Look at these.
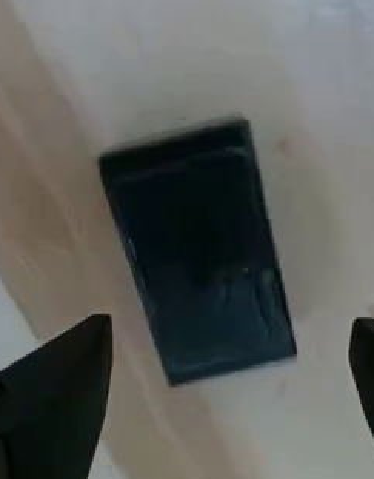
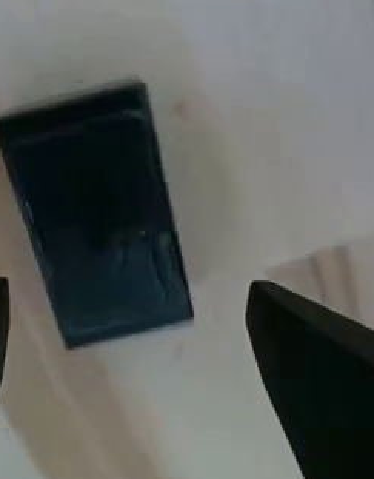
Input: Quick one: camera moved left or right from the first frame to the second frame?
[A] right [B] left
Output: [A] right
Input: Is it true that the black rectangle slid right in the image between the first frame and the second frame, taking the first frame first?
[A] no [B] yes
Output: [A] no
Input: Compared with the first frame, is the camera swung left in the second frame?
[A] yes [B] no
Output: [B] no
